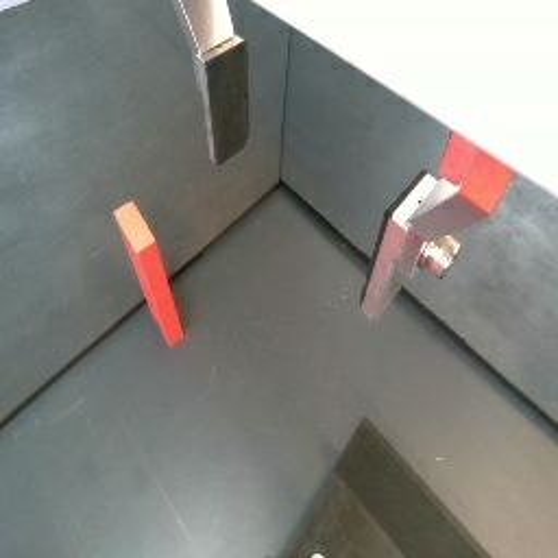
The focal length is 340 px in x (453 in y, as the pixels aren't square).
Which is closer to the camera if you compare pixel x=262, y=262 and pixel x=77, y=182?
pixel x=77, y=182

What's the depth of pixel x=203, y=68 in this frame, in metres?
0.120 m

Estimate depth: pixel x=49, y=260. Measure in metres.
0.290 m

